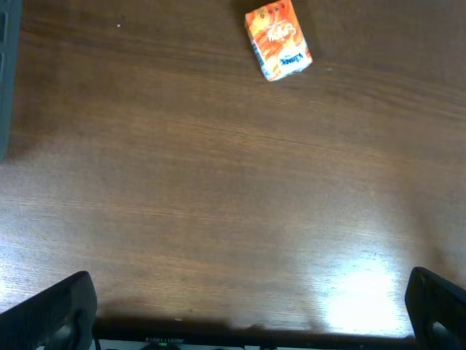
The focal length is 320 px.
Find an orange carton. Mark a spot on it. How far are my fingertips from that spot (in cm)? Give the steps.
Where the fingertips would meet: pixel (250, 287), depth ≈ 9.5 cm
Orange carton: pixel (273, 25), depth ≈ 33.9 cm
Forward = object depth − fingertip depth = 33.9 − 9.5 = 24.4 cm
Right of the fingertips ≈ 2.3 cm
Down from the fingertips ≈ -19.5 cm
Total distance = √(forward² + right² + down²) = √(24.4² + 2.3² + (-19.5)²) = 31.3 cm
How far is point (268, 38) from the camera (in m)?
0.343
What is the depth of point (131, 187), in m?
0.366
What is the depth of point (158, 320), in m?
0.391
